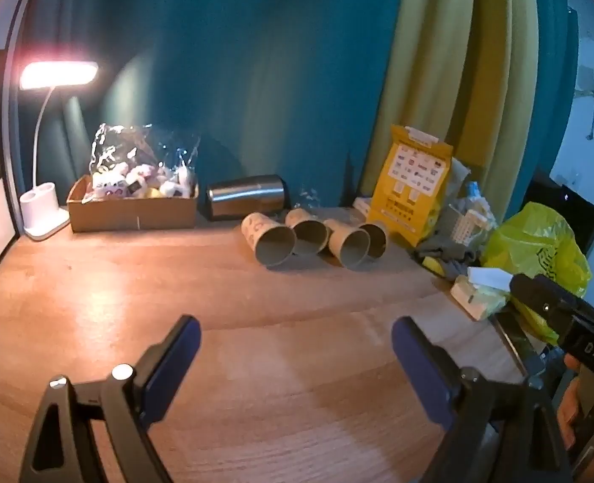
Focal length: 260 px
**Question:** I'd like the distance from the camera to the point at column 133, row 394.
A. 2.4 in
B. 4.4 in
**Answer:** A

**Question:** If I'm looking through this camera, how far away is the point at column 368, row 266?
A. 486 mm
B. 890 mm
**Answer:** A

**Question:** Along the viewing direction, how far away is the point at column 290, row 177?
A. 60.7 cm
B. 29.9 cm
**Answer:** A

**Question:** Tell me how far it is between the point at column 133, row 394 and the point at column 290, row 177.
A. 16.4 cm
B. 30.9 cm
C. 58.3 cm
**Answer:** C

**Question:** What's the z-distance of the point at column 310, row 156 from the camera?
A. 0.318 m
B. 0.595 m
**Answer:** B

